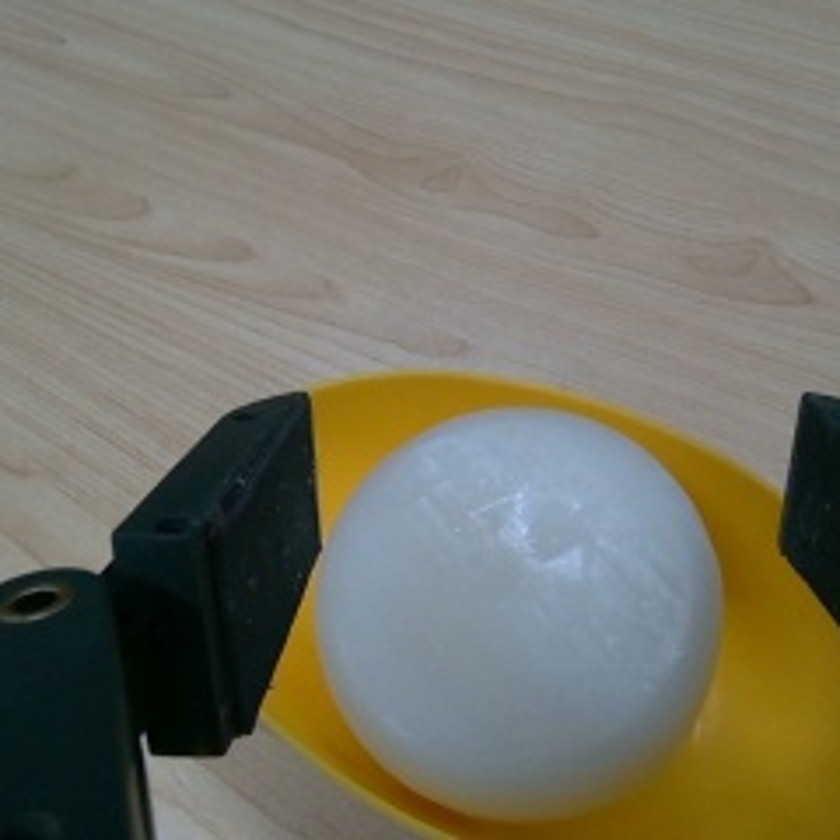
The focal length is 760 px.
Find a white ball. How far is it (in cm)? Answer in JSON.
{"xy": [519, 617], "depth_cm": 11.1}
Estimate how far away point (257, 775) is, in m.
0.164
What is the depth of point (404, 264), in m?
0.241
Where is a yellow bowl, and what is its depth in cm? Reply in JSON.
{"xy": [796, 761], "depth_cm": 11.9}
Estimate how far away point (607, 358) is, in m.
0.214
